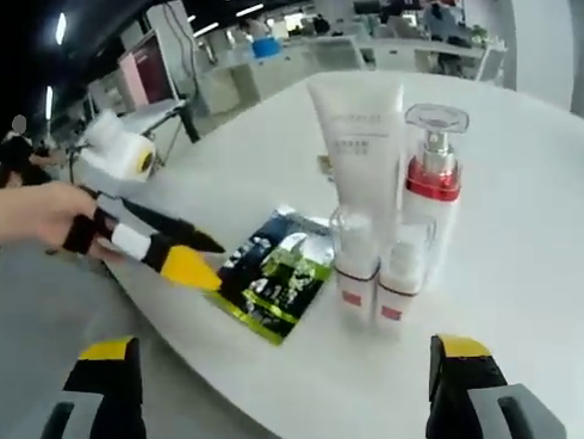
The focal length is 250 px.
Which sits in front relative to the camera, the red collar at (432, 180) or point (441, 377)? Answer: point (441, 377)
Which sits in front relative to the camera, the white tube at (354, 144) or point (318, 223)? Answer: white tube at (354, 144)
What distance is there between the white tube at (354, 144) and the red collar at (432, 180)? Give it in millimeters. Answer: 55
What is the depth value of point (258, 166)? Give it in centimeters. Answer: 47.3
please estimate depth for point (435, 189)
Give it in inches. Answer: 5.3
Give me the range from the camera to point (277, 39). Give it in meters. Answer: 2.580
